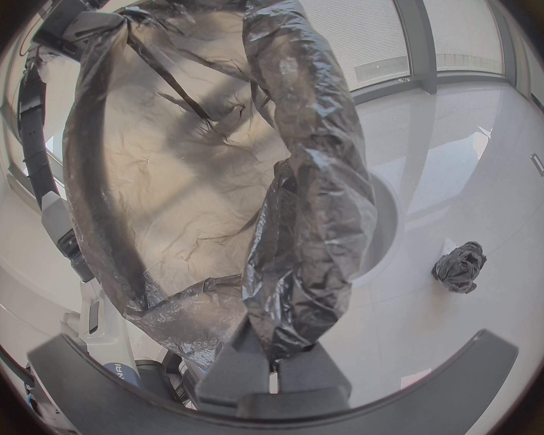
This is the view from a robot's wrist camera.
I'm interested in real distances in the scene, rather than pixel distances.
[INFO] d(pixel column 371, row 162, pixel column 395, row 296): 45 centimetres
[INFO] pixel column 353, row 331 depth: 31 centimetres
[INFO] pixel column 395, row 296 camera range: 29 centimetres
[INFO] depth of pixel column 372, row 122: 57 centimetres
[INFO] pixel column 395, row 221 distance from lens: 17 centimetres
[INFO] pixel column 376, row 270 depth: 16 centimetres
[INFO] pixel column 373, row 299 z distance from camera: 32 centimetres
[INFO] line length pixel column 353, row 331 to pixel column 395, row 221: 32 centimetres
